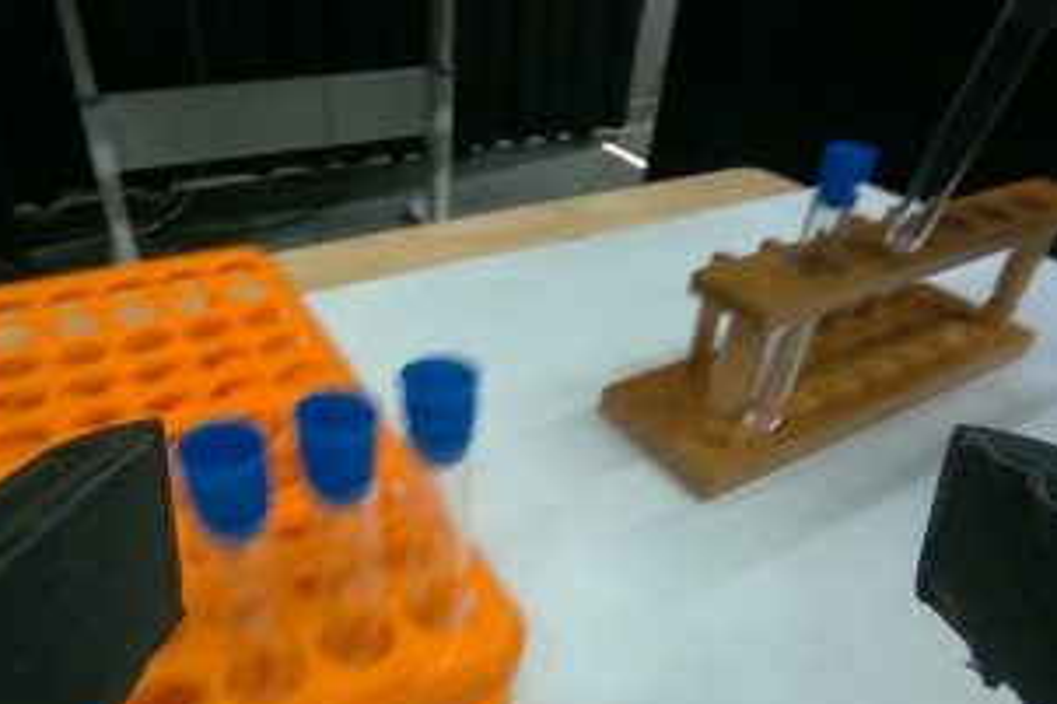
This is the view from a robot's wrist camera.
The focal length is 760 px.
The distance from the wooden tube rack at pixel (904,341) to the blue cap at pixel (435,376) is 0.319 m.
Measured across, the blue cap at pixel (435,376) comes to 0.013 m.
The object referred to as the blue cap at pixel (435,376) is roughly 0.022 m long.
